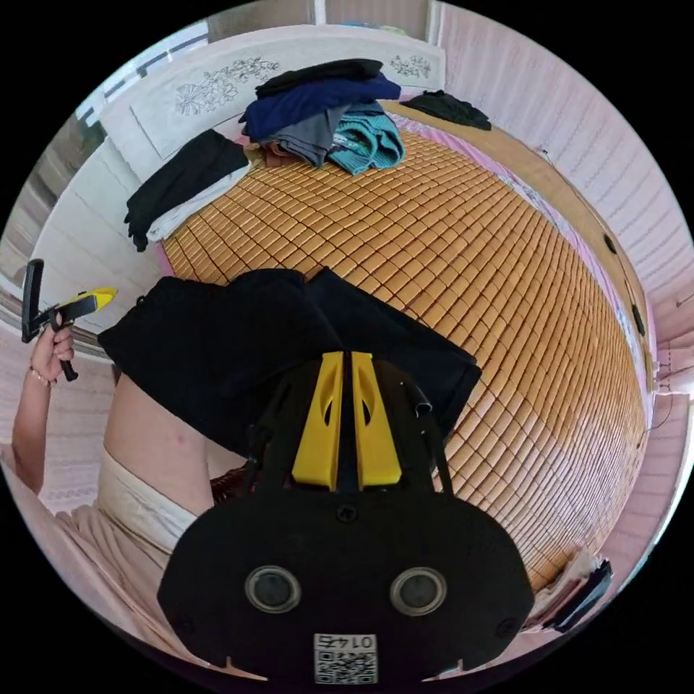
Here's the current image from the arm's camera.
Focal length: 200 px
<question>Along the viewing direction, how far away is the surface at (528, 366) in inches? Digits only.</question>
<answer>11.0</answer>
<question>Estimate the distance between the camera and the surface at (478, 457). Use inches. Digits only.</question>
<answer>9.8</answer>
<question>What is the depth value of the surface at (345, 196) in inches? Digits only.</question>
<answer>14.0</answer>
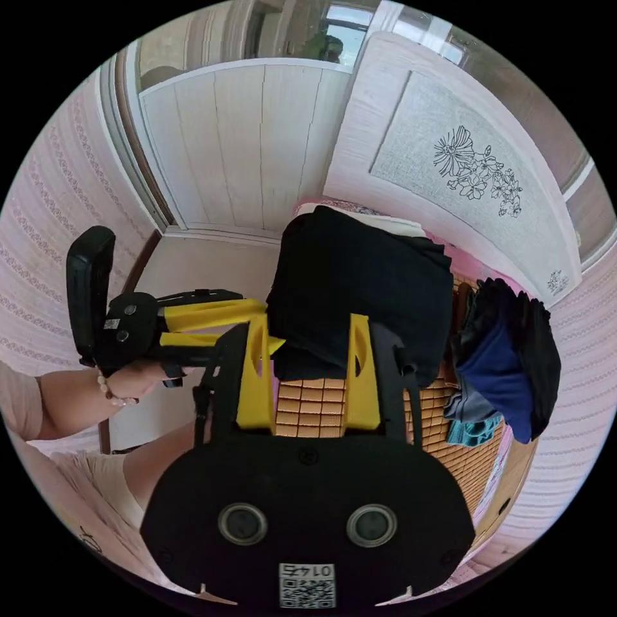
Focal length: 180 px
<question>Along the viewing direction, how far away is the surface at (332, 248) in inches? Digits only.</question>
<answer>10.4</answer>
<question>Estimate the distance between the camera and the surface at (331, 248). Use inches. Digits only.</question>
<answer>10.4</answer>
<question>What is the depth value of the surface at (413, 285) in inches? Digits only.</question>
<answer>11.1</answer>
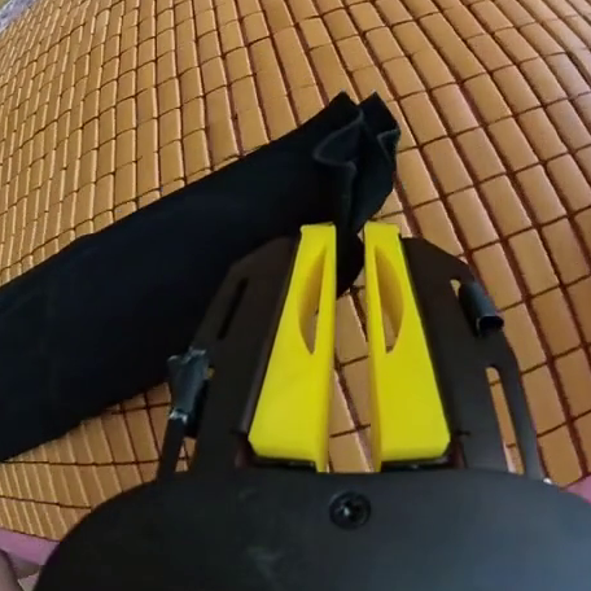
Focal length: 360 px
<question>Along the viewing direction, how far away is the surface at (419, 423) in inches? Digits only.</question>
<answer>2.6</answer>
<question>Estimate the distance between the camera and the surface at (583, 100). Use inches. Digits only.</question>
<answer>7.3</answer>
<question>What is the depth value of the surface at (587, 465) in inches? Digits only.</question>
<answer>6.8</answer>
